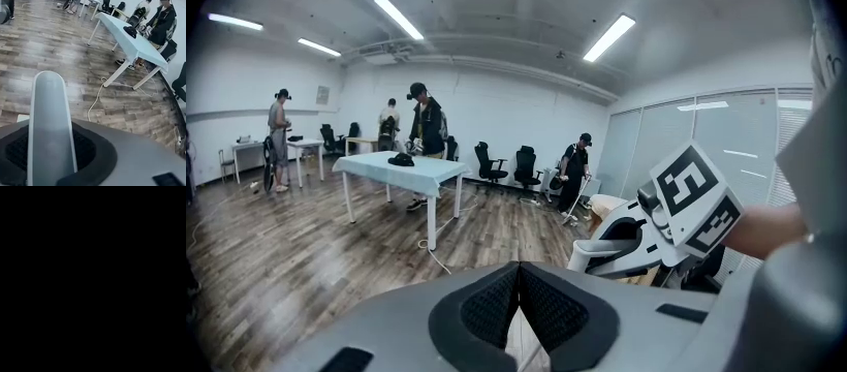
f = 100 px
Along the viewing direction, how far away is the point at (25,50) (feet)? Just the number.
Answer: 3.9
depth check: the point at (26,85) beyond the point at (80,110)?
Answer: No.
In this picture, how far from the camera is the point at (4,78) (feet)? Just the number.
Answer: 2.8
